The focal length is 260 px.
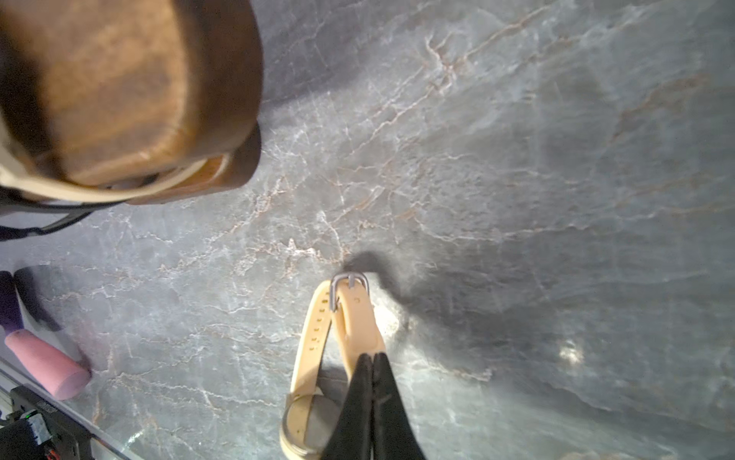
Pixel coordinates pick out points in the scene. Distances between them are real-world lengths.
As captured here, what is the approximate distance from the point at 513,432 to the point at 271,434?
0.469ft

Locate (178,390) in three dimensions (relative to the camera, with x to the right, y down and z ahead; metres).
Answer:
(-0.150, 0.122, 0.202)

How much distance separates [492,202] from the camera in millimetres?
103

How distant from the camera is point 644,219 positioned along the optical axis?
0.280ft

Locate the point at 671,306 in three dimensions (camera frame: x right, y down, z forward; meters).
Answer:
(0.099, 0.026, 0.085)

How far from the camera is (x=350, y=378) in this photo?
84 mm

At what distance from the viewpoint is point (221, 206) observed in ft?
0.539

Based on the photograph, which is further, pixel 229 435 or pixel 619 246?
pixel 229 435

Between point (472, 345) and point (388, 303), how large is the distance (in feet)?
0.130

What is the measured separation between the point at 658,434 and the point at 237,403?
21.3 cm

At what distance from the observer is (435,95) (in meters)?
0.108

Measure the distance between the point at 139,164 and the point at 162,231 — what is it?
6.37 inches

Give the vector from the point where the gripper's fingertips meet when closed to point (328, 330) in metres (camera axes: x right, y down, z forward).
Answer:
(-0.023, 0.003, 0.044)

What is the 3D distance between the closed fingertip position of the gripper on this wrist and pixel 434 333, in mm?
36

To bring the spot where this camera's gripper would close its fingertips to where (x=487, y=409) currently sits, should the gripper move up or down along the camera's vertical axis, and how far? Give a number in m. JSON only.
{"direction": "down", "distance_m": 0.024}

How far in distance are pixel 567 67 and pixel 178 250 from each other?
9.44 inches

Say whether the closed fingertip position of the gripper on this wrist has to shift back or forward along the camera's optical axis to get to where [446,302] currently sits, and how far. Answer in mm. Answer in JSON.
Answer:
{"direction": "forward", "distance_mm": 18}

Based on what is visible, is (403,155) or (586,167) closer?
(586,167)

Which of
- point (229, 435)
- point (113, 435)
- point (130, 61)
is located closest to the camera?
point (130, 61)

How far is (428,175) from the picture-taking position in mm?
112

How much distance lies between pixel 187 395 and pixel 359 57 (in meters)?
0.250

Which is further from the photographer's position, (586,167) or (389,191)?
(389,191)

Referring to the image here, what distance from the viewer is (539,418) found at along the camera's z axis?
103 millimetres

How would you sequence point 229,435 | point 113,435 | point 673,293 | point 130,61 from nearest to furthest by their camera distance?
point 130,61
point 673,293
point 229,435
point 113,435

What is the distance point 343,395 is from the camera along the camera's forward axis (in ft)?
0.457

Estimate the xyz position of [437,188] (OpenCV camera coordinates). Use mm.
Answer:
(29, -14, 111)

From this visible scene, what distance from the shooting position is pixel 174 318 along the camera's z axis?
0.196 metres
